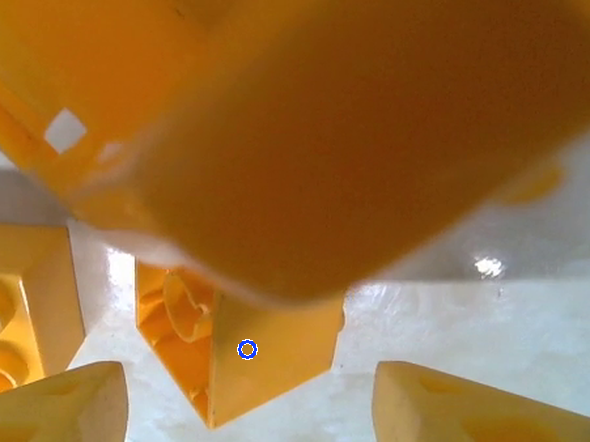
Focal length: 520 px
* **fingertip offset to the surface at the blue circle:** left: 0.1 centimeters / up: 1.2 centimeters / back: 0.4 centimeters
